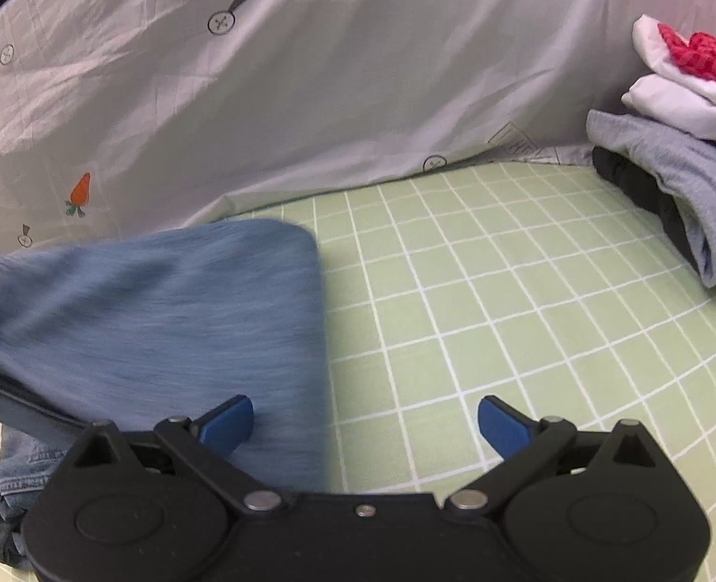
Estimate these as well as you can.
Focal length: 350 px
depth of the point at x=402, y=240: 32 cm
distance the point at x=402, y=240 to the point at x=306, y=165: 16 cm
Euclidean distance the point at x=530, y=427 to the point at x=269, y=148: 37 cm
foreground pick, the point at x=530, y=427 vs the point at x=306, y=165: the point at x=530, y=427
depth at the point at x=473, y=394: 20 cm
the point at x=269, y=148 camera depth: 36 cm
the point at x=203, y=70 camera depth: 28 cm
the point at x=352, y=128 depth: 36 cm
